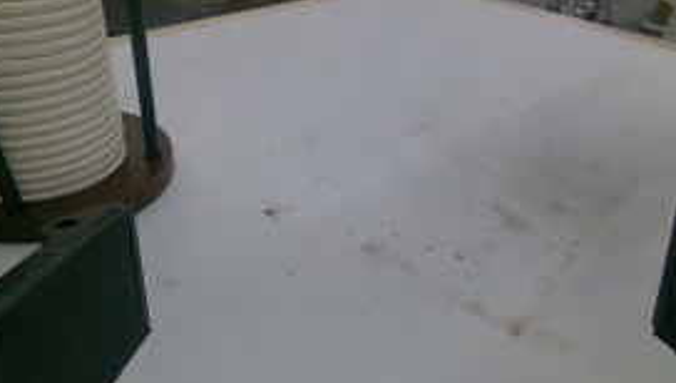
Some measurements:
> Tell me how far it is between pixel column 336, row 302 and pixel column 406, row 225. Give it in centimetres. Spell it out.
Six centimetres
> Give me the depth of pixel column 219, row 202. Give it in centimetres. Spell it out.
Twenty-six centimetres
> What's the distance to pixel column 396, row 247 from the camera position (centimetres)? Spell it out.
Twenty-four centimetres
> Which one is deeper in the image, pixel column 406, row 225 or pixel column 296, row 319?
Pixel column 406, row 225
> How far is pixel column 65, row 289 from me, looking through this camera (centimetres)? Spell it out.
Seven centimetres
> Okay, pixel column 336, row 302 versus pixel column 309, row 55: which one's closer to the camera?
Pixel column 336, row 302
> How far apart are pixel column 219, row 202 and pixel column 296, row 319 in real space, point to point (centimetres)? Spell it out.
Eight centimetres
